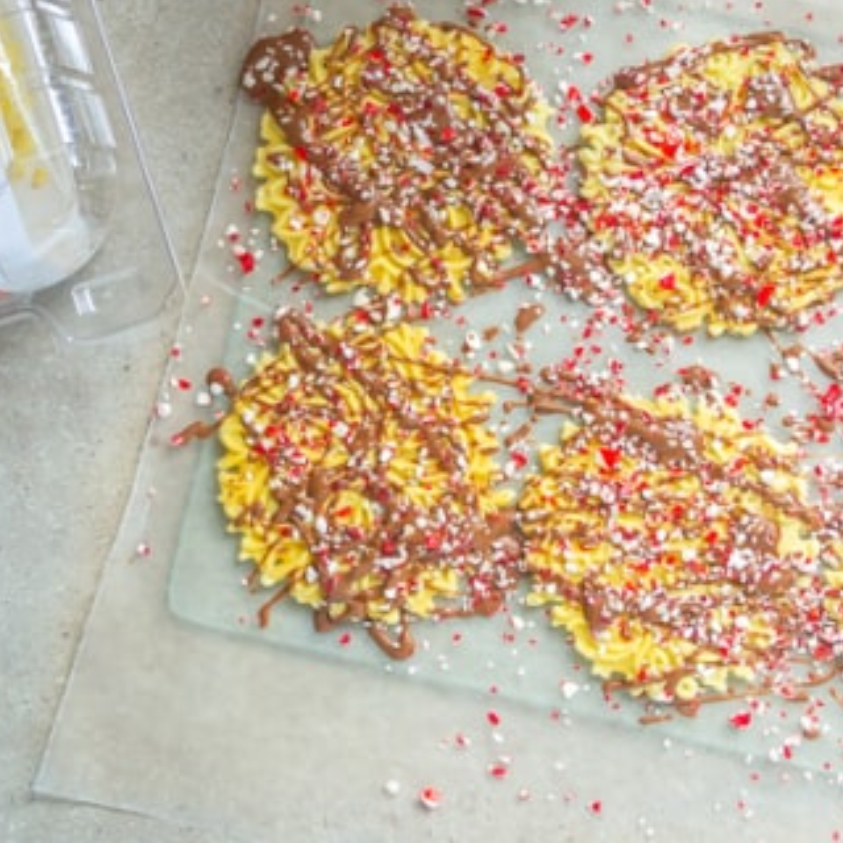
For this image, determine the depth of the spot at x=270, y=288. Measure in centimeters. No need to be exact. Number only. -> 76
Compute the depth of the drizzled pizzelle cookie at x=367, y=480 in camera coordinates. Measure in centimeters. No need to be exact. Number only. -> 75
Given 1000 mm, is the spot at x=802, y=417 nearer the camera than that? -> Yes.
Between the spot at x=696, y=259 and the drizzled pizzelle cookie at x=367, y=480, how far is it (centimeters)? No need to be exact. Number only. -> 13
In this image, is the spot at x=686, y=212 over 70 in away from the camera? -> No.
